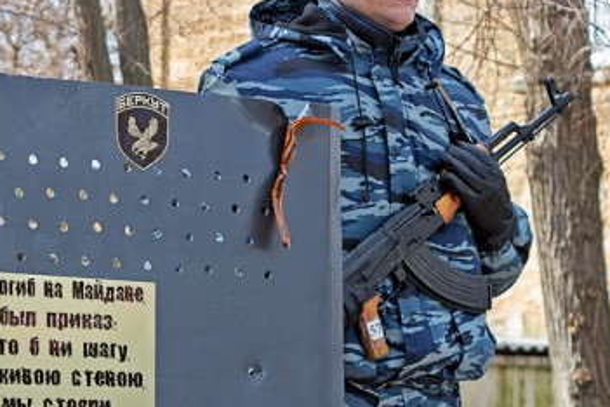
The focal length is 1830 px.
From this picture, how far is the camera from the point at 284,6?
4342mm

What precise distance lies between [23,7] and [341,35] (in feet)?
36.2

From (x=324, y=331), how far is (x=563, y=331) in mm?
8733

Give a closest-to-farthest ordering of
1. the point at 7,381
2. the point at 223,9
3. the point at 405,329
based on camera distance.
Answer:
the point at 7,381 → the point at 405,329 → the point at 223,9

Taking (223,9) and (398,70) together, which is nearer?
(398,70)

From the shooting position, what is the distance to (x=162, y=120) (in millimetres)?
3015

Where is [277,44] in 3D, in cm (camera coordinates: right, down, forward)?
(-6, -36, 417)

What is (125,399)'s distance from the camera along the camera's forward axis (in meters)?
2.92

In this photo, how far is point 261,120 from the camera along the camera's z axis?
3.14m

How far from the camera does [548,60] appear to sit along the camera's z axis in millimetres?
10616

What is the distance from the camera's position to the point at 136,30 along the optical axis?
1126 cm

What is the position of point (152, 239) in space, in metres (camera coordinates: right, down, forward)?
(-0.25, 0.06, 2.99)

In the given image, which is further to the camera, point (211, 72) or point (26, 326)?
point (211, 72)

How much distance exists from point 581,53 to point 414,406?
6.66m

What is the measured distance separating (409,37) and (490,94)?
12.6m

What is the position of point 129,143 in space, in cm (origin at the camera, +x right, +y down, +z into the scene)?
(-29, -10, 298)

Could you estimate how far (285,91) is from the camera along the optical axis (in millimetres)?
4072

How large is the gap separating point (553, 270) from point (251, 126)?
870 centimetres

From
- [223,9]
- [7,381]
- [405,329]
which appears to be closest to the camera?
[7,381]

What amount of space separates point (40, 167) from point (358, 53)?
144 centimetres

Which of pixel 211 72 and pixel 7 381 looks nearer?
pixel 7 381

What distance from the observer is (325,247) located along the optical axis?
3.20 m

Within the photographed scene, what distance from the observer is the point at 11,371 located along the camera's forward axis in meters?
2.81
